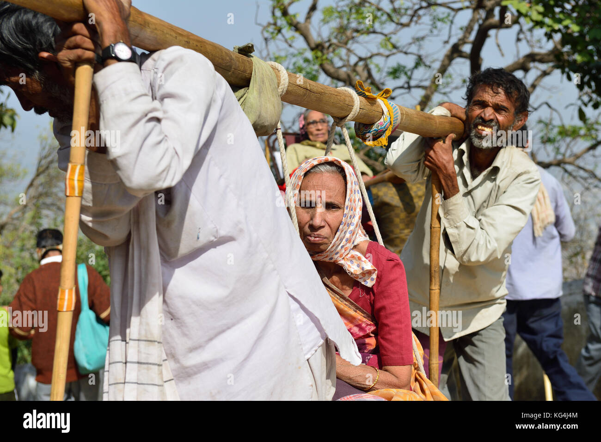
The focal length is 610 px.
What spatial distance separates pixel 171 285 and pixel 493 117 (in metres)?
2.32

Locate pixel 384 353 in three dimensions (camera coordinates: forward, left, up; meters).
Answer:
(2.38, -0.33, -0.52)

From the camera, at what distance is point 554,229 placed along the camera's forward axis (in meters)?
4.79

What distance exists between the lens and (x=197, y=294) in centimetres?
153

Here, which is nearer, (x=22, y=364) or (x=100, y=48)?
(x=100, y=48)

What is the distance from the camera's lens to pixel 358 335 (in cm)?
245

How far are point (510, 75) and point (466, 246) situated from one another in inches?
41.9

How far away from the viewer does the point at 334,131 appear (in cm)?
257

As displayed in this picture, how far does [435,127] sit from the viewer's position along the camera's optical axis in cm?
305

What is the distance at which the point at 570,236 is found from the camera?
4988 millimetres

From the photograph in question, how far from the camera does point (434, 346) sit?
9.64ft

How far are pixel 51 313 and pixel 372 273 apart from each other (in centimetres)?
319

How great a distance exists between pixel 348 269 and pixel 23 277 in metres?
7.10

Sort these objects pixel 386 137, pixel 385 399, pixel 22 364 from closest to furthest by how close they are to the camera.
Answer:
pixel 385 399
pixel 386 137
pixel 22 364

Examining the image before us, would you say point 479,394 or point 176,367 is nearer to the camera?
point 176,367

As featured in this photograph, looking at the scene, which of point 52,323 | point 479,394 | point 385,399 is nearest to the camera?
point 385,399

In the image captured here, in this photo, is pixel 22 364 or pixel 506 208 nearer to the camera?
pixel 506 208

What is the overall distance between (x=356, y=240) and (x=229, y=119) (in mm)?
1046

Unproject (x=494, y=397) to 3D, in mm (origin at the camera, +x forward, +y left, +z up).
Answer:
(3242, -1041, -944)

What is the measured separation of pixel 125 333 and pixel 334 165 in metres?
1.17

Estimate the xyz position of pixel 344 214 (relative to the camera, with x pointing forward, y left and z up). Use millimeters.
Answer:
(2383, -172, 26)

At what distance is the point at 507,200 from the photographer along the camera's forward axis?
315cm

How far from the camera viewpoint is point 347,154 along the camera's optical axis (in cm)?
498
